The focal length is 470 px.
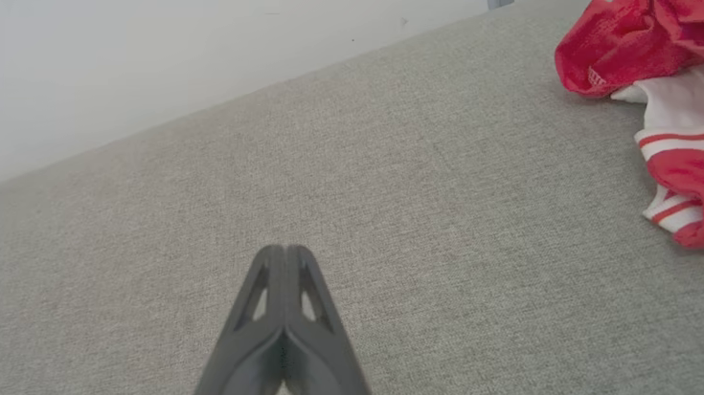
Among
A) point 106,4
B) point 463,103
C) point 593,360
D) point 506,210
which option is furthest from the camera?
point 106,4

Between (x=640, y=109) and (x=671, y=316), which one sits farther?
(x=640, y=109)

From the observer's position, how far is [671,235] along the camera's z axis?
20.0 cm

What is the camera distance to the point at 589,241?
206 mm

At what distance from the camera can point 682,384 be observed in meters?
0.162

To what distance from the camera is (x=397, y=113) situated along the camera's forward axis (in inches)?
12.20

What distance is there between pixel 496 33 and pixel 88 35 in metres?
0.442

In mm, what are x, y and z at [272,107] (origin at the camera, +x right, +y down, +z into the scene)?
(-62, -71, 368)

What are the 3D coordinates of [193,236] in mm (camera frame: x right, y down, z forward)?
(-89, 23, 262)

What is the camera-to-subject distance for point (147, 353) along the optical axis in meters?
0.211

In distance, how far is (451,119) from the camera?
290 millimetres

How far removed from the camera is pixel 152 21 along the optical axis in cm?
52.0

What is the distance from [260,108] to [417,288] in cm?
22.2

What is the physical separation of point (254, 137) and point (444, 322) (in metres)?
0.197

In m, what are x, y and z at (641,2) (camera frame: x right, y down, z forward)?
(0.145, -0.099, 0.256)

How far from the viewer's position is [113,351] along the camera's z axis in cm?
21.6

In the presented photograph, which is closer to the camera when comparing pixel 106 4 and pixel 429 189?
pixel 429 189

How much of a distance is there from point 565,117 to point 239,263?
188 mm

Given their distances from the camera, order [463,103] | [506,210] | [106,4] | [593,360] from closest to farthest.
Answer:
[593,360]
[506,210]
[463,103]
[106,4]

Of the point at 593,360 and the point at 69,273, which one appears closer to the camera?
the point at 593,360

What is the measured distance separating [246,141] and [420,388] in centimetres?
21.2

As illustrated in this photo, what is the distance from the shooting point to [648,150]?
0.218m

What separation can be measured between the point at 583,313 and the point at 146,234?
0.739 ft
